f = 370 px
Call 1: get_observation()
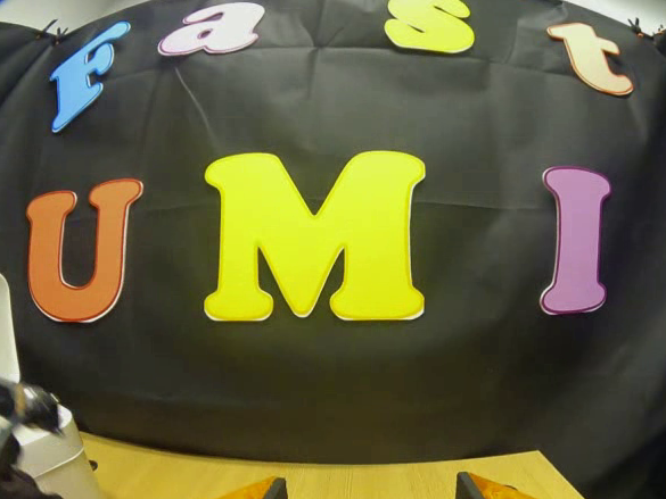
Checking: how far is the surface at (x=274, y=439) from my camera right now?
Seen from the camera, the surface at (x=274, y=439) lies at a depth of 64 cm.
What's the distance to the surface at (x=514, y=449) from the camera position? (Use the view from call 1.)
Seen from the camera, the surface at (x=514, y=449) lies at a depth of 62 cm.
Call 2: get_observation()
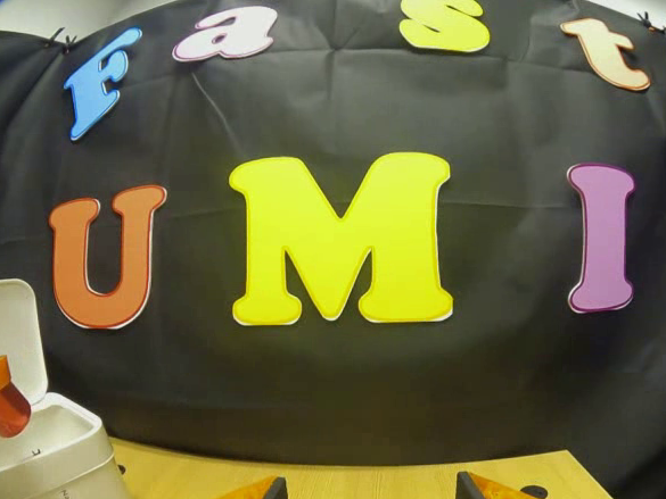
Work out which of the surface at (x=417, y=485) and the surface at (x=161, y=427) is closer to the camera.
Comparing the surface at (x=417, y=485) with the surface at (x=161, y=427), the nearer to the camera is the surface at (x=417, y=485).
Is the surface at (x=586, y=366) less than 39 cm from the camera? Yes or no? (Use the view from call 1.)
no
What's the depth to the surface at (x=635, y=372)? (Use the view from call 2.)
The range from the camera to the surface at (x=635, y=372) is 56 cm.
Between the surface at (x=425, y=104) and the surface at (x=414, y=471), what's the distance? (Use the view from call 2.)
The surface at (x=414, y=471) lies at a distance from the surface at (x=425, y=104) of about 87 cm.
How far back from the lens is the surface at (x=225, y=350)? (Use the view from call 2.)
Judging by eye, the surface at (x=225, y=350) is 65 cm from the camera.
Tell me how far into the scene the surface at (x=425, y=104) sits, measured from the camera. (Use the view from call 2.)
The distance between the lens and the surface at (x=425, y=104) is 66 cm.
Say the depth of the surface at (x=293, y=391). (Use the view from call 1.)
Looking through the camera, the surface at (x=293, y=391) is about 63 cm away.
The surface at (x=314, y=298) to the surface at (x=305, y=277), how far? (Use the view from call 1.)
The distance from the surface at (x=314, y=298) to the surface at (x=305, y=277) is 4 cm.
